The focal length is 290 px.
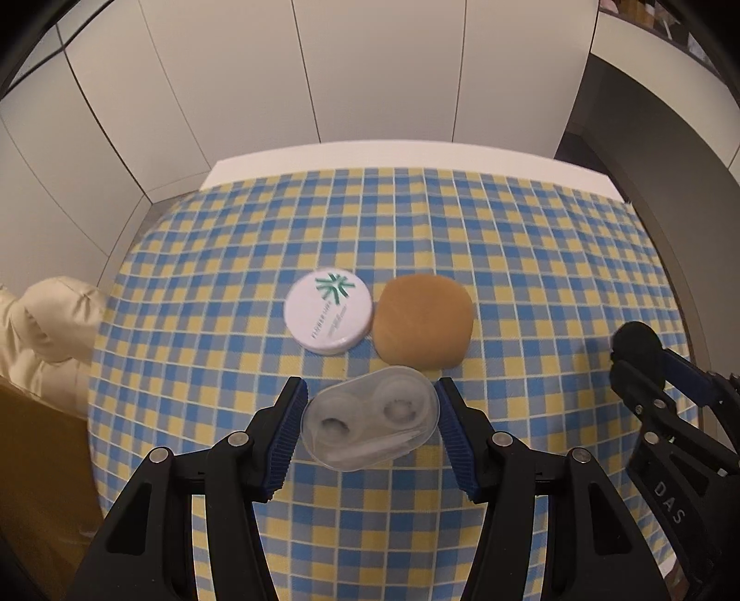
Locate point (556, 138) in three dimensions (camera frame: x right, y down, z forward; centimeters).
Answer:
(71.0, -66.1, 74.7)

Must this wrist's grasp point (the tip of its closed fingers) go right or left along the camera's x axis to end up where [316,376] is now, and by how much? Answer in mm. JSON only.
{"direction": "left", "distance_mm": 33}

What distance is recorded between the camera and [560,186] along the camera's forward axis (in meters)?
0.243

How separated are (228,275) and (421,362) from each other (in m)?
0.166

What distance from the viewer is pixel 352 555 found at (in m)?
0.124

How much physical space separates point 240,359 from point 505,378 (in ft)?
0.584

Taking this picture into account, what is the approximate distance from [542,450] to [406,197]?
22.8 centimetres

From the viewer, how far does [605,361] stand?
0.528 feet

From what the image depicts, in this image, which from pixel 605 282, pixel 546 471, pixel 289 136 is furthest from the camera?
pixel 289 136

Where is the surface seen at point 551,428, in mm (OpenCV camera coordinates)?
(120, 76, 147)

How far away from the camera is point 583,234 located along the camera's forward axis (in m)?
0.213

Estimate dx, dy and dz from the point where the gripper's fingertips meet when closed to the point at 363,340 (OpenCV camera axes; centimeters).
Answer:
(-0.3, -1.7, 5.3)

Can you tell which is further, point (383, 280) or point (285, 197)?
point (285, 197)

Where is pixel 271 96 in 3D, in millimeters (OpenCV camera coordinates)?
(-311, -697, 681)

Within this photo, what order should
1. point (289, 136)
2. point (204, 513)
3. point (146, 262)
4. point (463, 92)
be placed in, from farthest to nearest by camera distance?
point (289, 136) > point (463, 92) > point (146, 262) > point (204, 513)

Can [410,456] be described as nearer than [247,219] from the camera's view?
Yes

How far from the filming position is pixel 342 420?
0.108 m

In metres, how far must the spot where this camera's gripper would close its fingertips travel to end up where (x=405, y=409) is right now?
0.027

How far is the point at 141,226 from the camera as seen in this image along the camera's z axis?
3.165 ft

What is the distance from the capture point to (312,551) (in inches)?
4.93

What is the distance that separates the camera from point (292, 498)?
14.1 centimetres

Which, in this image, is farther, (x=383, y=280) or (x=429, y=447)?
(x=383, y=280)

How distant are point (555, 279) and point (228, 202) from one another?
318 mm

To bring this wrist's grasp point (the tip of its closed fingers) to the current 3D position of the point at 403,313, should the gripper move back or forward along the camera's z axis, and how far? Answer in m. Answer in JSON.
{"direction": "forward", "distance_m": 0.043}

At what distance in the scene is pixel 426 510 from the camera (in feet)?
0.442

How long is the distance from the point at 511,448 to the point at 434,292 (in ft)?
0.402

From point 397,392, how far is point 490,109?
3.307 feet
